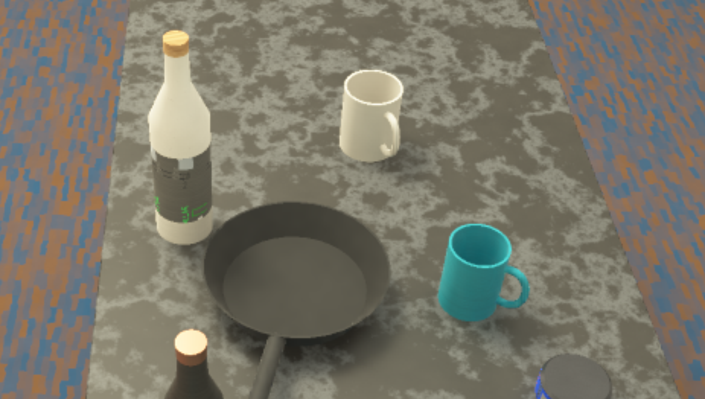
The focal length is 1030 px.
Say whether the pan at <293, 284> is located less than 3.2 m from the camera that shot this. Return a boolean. true
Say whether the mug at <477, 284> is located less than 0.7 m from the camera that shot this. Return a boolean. false
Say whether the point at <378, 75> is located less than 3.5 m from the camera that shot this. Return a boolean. true
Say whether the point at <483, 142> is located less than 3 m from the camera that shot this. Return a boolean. true
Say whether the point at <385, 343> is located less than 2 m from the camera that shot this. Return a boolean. true
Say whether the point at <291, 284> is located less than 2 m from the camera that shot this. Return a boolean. true
